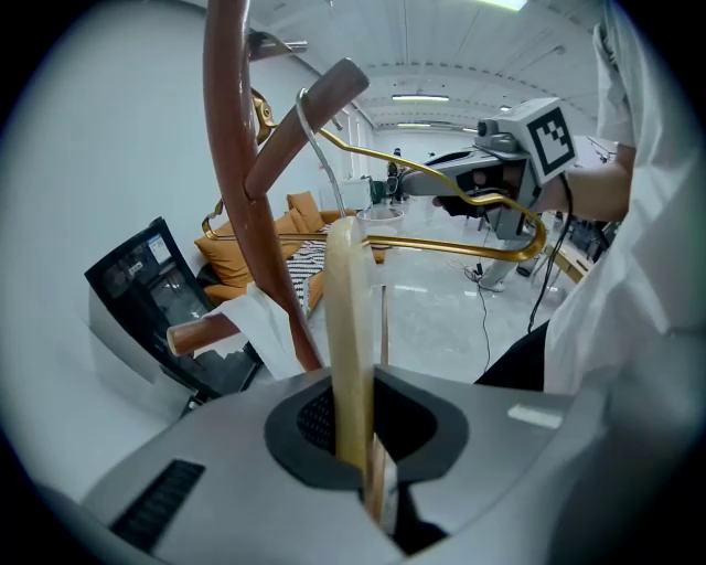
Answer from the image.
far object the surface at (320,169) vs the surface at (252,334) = surface at (320,169)
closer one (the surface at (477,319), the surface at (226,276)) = surface at (226,276)
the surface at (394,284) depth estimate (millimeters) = 1630
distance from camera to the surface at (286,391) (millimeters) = 71
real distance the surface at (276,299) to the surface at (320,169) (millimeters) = 2705
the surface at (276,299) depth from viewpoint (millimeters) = 137
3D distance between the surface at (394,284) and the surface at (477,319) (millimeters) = 813
